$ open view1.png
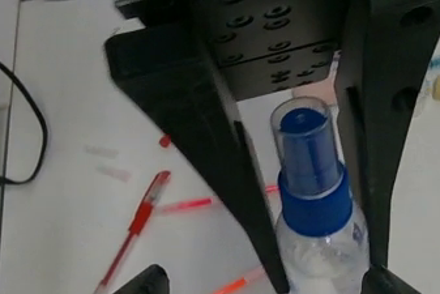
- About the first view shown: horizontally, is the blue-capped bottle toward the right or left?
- Right.
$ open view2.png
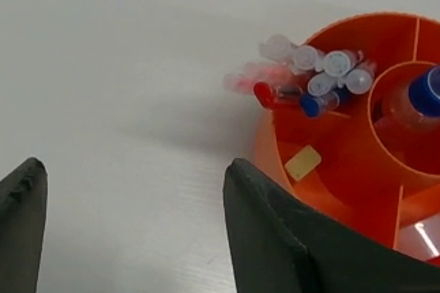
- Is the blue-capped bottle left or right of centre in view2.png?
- Right.
